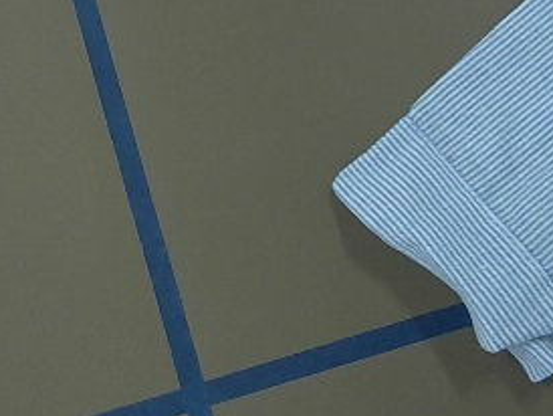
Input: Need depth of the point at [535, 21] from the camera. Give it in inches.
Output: 15.4 inches
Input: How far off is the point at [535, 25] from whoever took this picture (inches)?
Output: 15.4 inches
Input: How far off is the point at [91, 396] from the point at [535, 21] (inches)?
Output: 9.6 inches
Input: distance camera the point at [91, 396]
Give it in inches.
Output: 15.6 inches
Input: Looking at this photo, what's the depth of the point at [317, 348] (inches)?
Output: 15.4 inches
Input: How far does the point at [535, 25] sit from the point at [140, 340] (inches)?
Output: 8.3 inches
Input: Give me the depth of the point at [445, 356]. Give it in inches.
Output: 15.2 inches
